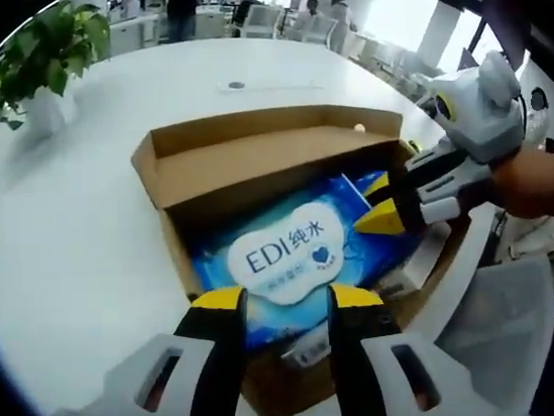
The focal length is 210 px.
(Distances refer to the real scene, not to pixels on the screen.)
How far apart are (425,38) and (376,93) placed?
15.112 feet

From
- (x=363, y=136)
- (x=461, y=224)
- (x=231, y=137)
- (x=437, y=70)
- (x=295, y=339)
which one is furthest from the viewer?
(x=437, y=70)

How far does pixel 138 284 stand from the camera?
17.4 cm

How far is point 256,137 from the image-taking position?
28.8cm

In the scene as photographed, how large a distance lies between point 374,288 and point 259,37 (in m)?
2.749

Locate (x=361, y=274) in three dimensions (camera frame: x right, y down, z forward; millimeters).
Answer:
(77, 62, 179)

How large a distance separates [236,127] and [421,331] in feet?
1.214

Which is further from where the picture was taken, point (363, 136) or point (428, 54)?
point (428, 54)

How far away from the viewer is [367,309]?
8.2 centimetres

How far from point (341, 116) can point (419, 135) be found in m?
0.325

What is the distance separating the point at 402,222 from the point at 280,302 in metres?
0.121

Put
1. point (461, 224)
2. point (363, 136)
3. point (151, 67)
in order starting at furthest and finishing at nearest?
1. point (151, 67)
2. point (363, 136)
3. point (461, 224)

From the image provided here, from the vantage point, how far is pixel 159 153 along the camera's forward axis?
24.1 cm

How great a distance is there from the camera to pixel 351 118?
0.315 meters

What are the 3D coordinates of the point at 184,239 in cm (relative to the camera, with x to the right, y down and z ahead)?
(-7.5, 2.6, 15.9)

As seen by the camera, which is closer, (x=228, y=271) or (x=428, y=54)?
(x=228, y=271)

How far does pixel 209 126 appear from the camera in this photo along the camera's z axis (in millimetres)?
263

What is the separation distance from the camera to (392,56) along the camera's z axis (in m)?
3.152

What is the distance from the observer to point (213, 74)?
45.8 cm

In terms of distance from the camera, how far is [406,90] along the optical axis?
191.4cm

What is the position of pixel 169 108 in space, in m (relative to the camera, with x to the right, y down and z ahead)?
(-0.213, -0.187, 0.342)

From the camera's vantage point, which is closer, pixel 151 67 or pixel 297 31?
pixel 151 67

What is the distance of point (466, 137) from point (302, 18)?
3.261 m
